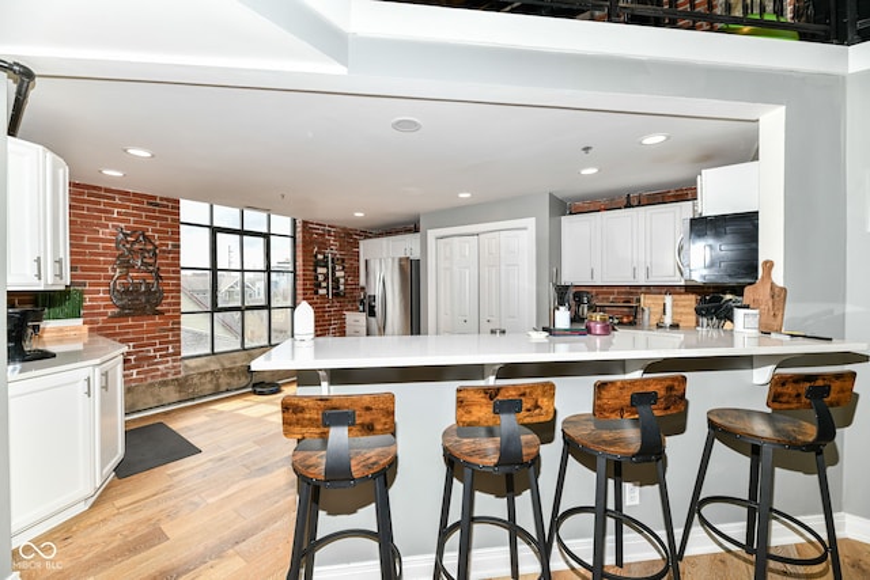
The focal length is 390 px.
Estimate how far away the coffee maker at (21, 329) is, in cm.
222.5
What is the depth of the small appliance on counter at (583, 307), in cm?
425.4
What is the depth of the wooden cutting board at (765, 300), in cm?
201.4
